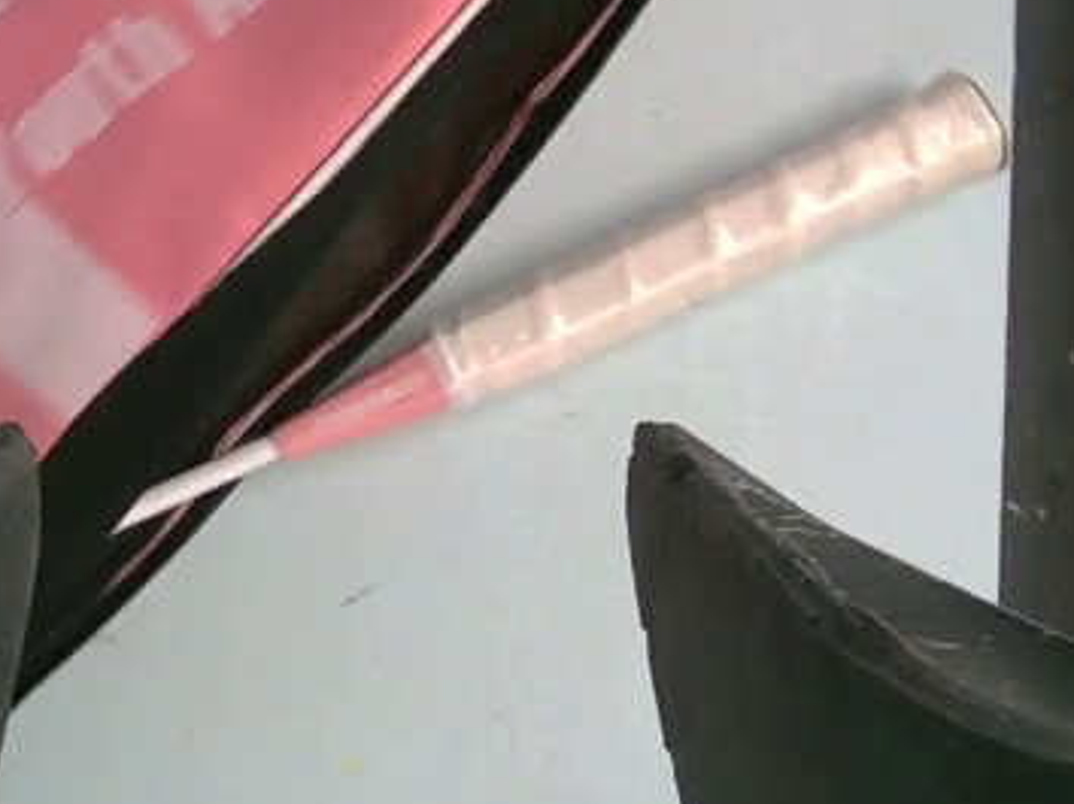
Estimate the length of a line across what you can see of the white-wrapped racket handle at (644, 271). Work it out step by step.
Physical size ≈ 17.1 cm
Endpoints: (444, 361), (998, 112)
Size in the image = sqrt((998 - 444)^2 + (361 - 112)^2) = 607 px
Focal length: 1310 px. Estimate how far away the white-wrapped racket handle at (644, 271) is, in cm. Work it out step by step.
Depth = focal length * physical size / size in the image = 1310 * 17.1 / 607 = 36.9 cm
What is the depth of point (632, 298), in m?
0.359
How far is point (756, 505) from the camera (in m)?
0.117
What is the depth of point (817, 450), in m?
0.353
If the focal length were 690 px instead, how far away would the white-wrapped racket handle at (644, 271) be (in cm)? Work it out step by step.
Depth = focal length * physical size / size in the image = 690 * 17.1 / 607 = 19.4 cm
